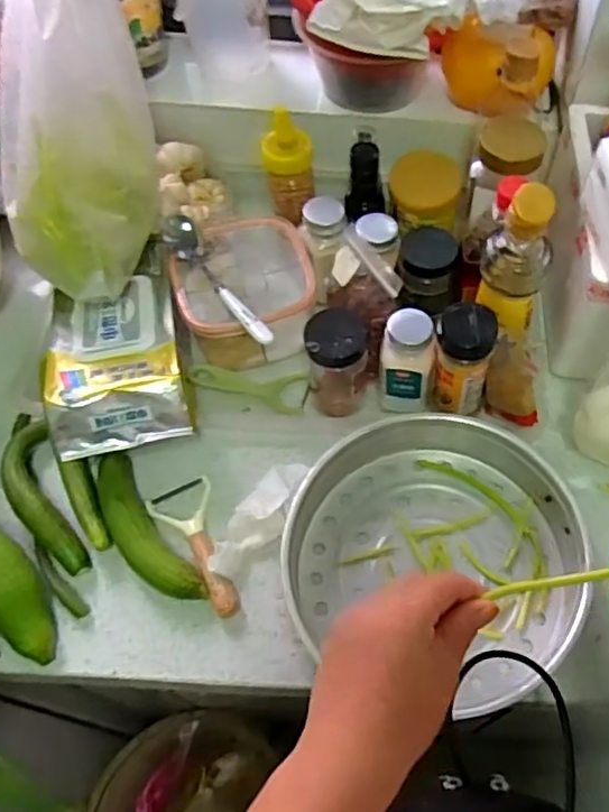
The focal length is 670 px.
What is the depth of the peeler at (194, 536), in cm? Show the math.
Opposite edges: (146, 502), (234, 614)
Real size ~ 13.0 cm
Apparent size = sqrt((234 - 146)**2 + (614 - 502)**2) = 142 px
Depth = focal length * real size / apparent size = 670 * 13.0 / 142 = 61.3 cm
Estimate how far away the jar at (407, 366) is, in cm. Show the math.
Opposite edges: (408, 307), (408, 412)
Real size ~ 10.5 cm
Apparent size = 412 - 307 = 105 px
Depth = focal length * real size / apparent size = 670 * 10.5 / 105 = 67.0 cm
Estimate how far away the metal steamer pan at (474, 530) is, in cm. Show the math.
Opposite edges: (280, 565), (592, 565)
Real size ~ 27.6 cm
Apparent size = 592 - 280 = 312 px
Depth = focal length * real size / apparent size = 670 * 27.6 / 312 = 59.3 cm
